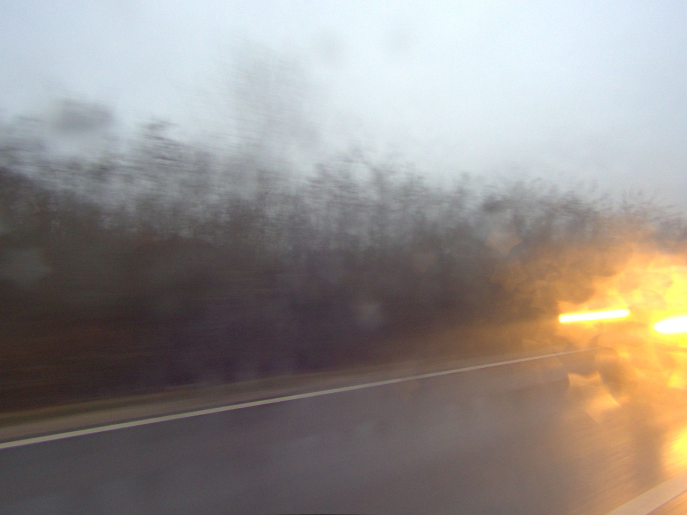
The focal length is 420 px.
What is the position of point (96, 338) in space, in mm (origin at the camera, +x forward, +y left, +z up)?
(7753, 4653, -1470)

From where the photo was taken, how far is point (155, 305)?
836 cm

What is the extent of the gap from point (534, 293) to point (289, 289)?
387 inches

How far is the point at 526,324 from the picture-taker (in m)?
15.4

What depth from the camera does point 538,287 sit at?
15969 millimetres

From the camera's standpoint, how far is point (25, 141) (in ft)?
53.9

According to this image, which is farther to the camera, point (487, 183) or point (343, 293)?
point (487, 183)

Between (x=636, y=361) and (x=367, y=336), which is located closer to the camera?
(x=636, y=361)

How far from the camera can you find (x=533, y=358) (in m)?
7.79

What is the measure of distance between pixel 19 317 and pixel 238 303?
166 inches

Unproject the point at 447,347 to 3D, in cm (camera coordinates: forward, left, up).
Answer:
(1247, -302, -253)

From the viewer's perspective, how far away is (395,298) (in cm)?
1208

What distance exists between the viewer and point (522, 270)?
16.3 m

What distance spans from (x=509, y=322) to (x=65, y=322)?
12995 mm

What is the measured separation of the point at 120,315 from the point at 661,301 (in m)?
9.76

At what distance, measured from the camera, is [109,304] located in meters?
8.10

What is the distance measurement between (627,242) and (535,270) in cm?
1147

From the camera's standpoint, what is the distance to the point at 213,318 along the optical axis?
923 cm

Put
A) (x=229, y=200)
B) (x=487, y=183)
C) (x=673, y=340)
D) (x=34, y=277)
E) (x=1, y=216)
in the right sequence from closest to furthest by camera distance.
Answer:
(x=673, y=340) → (x=34, y=277) → (x=229, y=200) → (x=1, y=216) → (x=487, y=183)

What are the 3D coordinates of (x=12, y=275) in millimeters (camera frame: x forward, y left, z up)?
(7231, 5885, -308)

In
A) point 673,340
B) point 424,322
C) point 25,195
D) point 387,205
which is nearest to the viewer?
point 673,340

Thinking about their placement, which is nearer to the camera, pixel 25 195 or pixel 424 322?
pixel 424 322

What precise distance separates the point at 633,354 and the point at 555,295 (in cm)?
1033
